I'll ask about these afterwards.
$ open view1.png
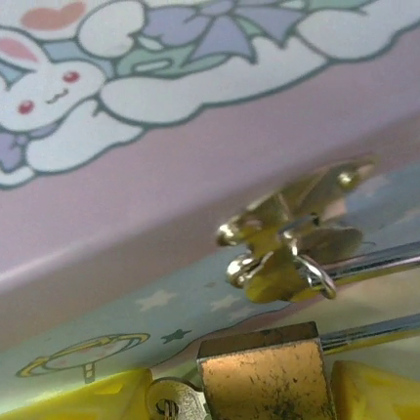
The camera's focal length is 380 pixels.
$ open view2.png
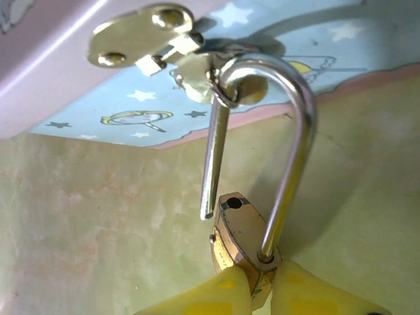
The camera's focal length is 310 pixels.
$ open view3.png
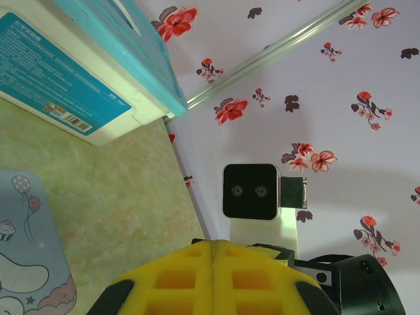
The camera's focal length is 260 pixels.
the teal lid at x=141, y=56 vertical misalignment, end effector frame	up: 2 centimetres
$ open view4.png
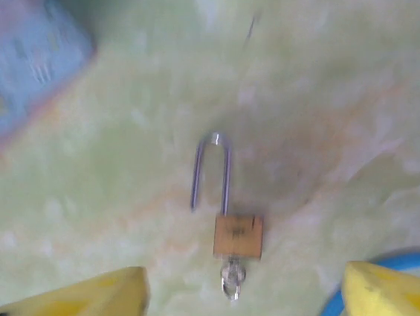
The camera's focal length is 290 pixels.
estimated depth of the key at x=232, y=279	18 centimetres
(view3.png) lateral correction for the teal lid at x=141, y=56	left
